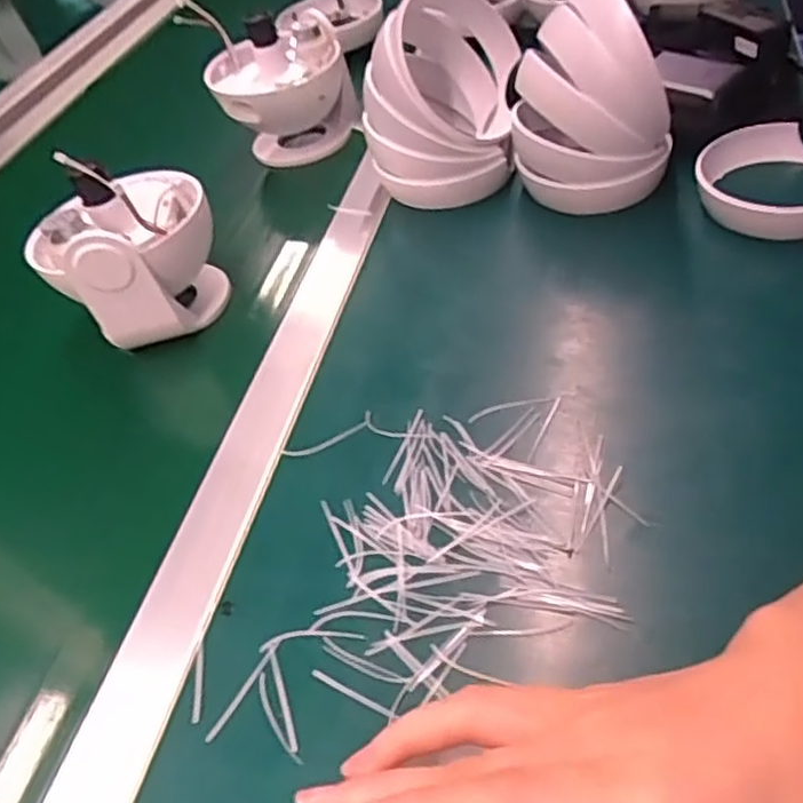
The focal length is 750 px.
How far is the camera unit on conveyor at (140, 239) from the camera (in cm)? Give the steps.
Endpoints: (24, 248), (212, 248)
Real span ≈ 12.8 cm
Span in the image = 212 - 24 = 188 px
Depth = focal length · real span / span in the image = 750 · 12.8 / 188 = 51.1 cm
